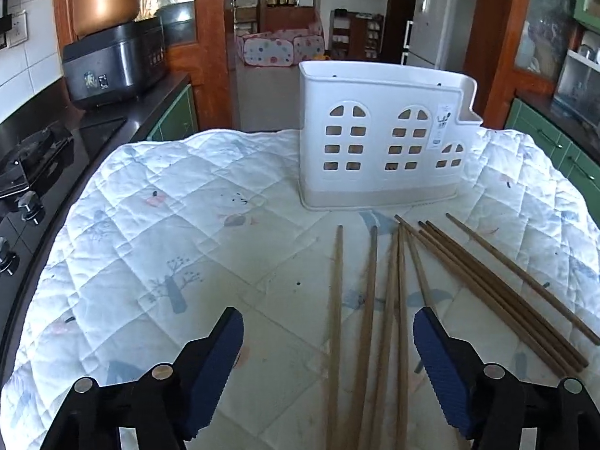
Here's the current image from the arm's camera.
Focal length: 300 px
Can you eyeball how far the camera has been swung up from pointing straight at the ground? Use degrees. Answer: 45 degrees
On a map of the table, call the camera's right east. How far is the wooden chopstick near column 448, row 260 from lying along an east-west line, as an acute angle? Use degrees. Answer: 33 degrees
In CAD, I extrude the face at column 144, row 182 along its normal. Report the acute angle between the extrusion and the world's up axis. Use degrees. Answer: 0 degrees
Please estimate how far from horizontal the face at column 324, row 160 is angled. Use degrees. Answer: 90 degrees
